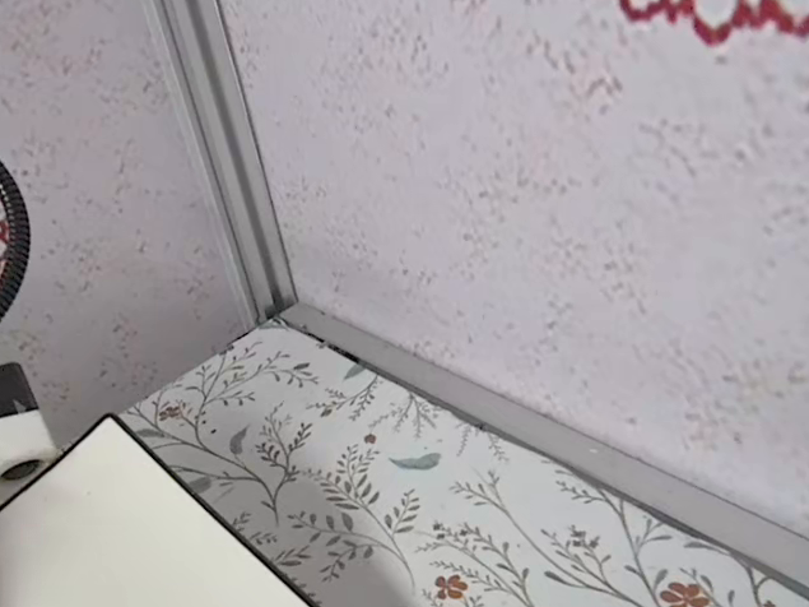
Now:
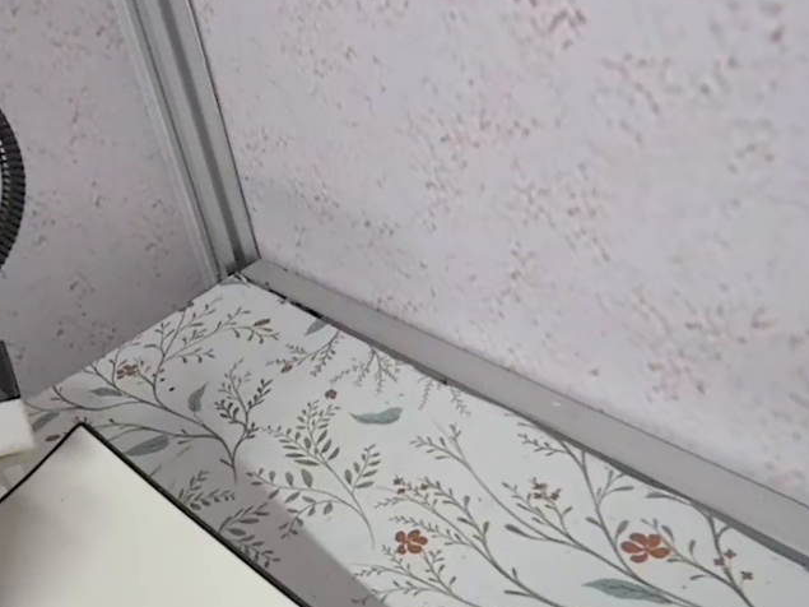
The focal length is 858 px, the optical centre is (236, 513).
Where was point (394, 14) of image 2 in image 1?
[434, 76]
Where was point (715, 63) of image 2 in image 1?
[750, 131]
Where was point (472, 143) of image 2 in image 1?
[510, 199]
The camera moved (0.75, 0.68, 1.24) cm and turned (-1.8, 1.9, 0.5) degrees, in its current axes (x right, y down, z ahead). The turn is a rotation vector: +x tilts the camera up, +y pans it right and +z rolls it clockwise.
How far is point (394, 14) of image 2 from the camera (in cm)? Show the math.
In image 1: (434, 76)
Lens distortion: small, but non-square pixels can throw off triangulation
Depth by eye ≈ 41.6 cm
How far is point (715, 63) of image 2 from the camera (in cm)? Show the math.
In image 1: (750, 131)
Lens distortion: small, but non-square pixels can throw off triangulation
Depth by eye ≈ 29.9 cm
